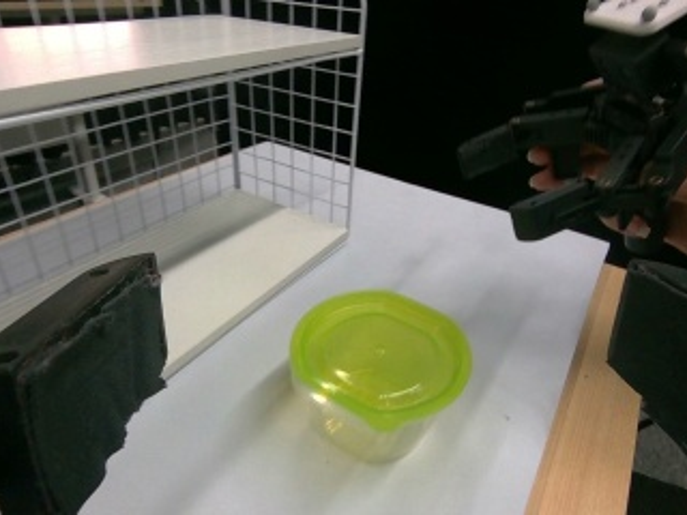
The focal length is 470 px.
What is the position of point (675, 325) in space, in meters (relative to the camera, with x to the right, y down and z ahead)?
(0.054, 0.011, 0.076)

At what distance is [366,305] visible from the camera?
30.8cm

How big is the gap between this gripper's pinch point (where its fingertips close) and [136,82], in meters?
0.183

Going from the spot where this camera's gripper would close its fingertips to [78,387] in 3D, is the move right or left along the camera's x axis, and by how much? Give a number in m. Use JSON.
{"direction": "left", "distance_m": 0.047}

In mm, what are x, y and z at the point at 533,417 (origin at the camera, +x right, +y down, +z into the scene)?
(128, 108, 313)

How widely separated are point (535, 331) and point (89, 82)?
35.7cm

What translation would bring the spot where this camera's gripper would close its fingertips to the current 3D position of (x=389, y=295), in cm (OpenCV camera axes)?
(2.1, 1.8, 20.1)

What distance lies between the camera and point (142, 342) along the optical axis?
8.2 centimetres

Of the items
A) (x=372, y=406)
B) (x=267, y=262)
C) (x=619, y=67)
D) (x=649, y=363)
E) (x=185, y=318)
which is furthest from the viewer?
(x=267, y=262)

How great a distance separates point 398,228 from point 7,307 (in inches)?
14.44

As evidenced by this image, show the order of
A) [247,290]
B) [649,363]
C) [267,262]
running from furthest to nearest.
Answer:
[267,262] → [247,290] → [649,363]

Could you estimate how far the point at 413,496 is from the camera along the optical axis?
262mm

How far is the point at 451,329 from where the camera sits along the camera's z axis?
292 millimetres

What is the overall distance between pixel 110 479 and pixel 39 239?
272 mm

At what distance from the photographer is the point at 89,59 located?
0.784 ft

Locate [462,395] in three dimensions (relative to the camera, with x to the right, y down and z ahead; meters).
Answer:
(0.084, 0.097, 0.326)

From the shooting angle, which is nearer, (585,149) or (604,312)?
(585,149)

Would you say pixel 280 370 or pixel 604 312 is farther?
pixel 604 312

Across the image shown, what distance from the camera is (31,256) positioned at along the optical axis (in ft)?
1.352

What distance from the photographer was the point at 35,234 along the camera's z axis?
1.440ft

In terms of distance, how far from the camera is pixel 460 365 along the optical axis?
0.872 ft

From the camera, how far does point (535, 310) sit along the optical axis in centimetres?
41.4

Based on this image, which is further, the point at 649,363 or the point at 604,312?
the point at 604,312

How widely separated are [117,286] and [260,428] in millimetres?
240

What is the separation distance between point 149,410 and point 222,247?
17.9 centimetres

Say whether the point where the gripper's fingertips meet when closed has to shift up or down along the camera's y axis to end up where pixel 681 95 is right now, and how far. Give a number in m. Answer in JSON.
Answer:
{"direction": "up", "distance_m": 0.096}

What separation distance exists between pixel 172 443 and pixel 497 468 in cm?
19.6
